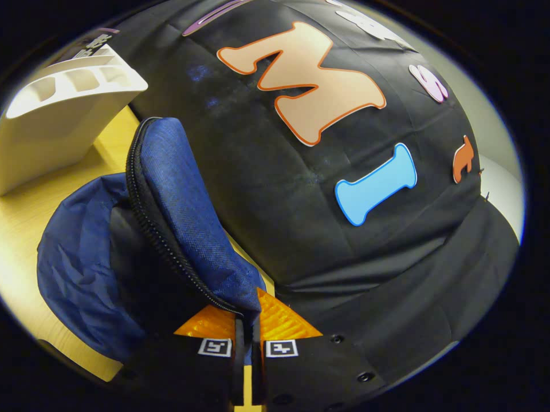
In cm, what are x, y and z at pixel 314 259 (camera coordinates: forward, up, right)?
(56.8, -19.6, 13.2)

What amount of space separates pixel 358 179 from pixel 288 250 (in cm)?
31.6

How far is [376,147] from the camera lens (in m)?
0.412

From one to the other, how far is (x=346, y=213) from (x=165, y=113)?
0.612 metres

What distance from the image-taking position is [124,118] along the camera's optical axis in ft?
1.123

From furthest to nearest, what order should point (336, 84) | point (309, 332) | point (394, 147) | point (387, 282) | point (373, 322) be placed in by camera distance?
point (387, 282)
point (373, 322)
point (394, 147)
point (336, 84)
point (309, 332)

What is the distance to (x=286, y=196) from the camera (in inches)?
18.89

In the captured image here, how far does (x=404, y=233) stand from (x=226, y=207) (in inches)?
24.16

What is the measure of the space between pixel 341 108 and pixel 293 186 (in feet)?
0.860

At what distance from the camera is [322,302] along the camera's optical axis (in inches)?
25.68

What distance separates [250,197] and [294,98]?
312mm

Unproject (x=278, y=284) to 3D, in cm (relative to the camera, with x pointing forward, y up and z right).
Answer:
(63.5, -33.5, 1.9)

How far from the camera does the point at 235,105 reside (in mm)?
381

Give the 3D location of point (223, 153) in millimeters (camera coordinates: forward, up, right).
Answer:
(438, 155, -129)

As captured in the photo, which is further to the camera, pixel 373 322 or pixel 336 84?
pixel 373 322

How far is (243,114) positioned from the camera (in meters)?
0.391

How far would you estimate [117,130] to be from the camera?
299 mm

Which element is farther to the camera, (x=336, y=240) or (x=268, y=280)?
(x=268, y=280)

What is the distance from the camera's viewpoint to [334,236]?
527 millimetres

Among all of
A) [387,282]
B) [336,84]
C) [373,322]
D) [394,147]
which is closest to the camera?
[336,84]

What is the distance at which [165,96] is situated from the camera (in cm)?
36.7

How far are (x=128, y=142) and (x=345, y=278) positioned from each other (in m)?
0.853

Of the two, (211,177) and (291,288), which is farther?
(291,288)
